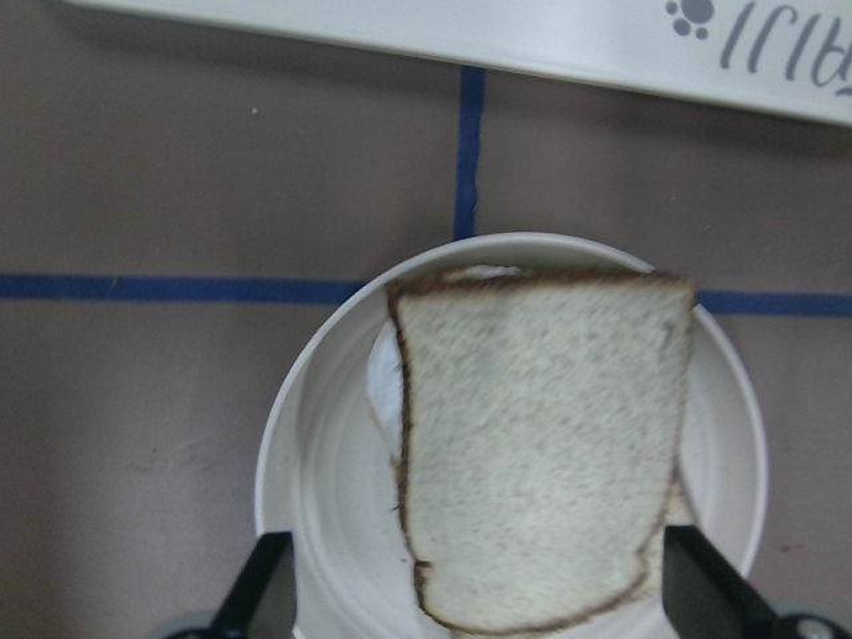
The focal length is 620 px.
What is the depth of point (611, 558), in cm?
23.2
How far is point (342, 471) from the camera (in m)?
0.246
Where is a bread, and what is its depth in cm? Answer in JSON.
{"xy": [546, 378], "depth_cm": 21.0}
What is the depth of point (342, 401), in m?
0.242
